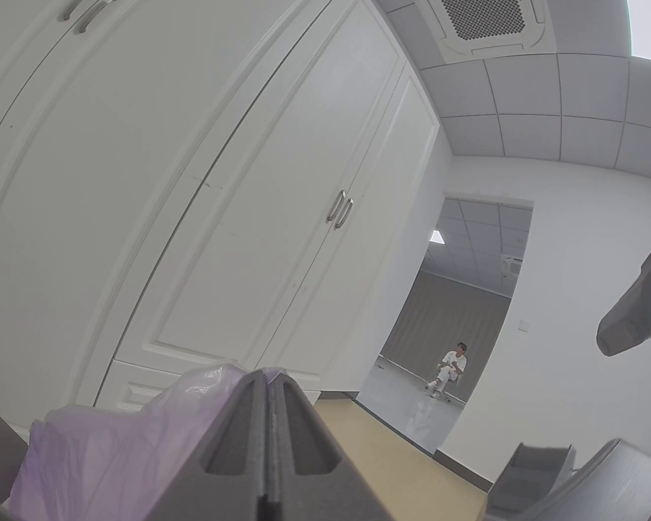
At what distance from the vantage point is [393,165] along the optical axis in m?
0.936

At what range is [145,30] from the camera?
28.9cm

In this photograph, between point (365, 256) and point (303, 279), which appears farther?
point (365, 256)

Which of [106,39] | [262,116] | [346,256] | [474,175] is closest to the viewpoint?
[106,39]

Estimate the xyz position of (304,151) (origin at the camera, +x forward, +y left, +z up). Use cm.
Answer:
(63.3, 4.7, 28.5)

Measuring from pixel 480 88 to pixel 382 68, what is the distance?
1.699 m

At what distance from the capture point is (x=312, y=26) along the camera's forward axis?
0.542 meters

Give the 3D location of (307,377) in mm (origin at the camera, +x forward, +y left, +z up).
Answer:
(903, 56, -431)

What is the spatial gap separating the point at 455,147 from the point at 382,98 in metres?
2.323

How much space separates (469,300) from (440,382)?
6.154ft

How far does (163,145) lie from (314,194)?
0.412m

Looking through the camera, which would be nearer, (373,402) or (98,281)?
(98,281)

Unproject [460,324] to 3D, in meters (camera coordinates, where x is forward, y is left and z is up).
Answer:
(5.299, -2.940, -1.361)

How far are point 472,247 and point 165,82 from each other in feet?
16.552

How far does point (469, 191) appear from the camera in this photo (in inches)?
98.67

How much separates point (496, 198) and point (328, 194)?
2346mm

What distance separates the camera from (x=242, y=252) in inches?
22.92

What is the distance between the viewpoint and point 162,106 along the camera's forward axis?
1.201 ft

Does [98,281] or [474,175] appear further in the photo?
[474,175]

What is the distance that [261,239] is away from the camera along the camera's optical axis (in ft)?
2.000

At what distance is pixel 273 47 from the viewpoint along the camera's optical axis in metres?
0.487

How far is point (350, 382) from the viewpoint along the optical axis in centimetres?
234.0

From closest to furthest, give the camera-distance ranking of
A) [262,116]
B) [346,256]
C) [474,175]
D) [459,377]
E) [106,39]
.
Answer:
[106,39] → [262,116] → [346,256] → [474,175] → [459,377]
